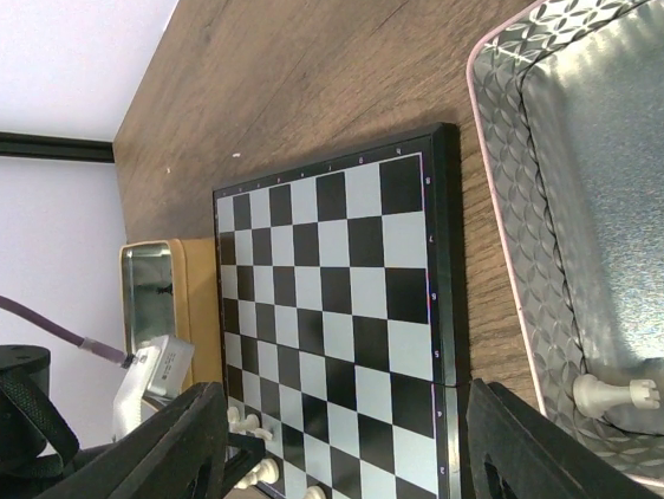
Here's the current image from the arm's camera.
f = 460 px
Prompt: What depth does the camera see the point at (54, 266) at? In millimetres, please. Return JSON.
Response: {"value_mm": 730}

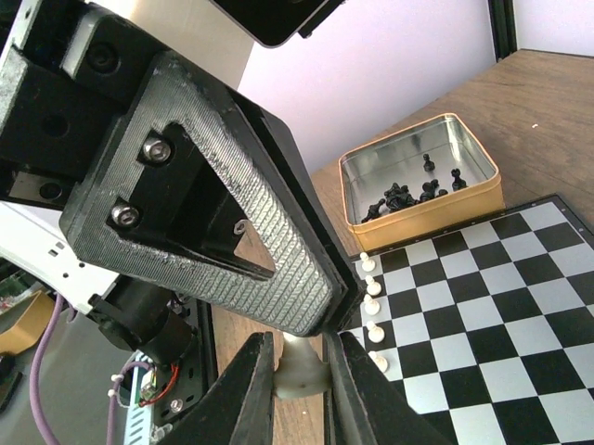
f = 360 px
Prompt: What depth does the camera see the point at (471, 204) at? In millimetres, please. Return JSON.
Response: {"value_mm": 409}

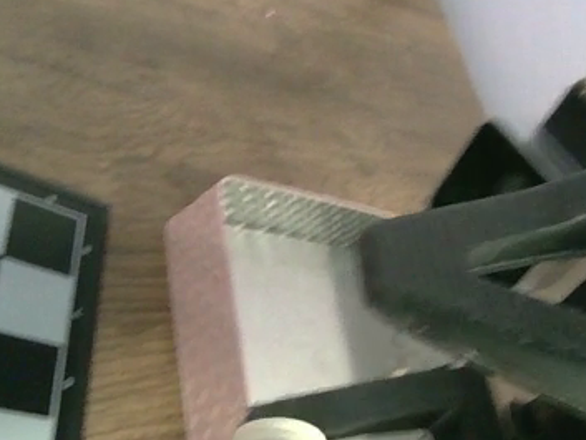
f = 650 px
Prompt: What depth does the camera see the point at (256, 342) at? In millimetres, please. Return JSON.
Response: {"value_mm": 356}

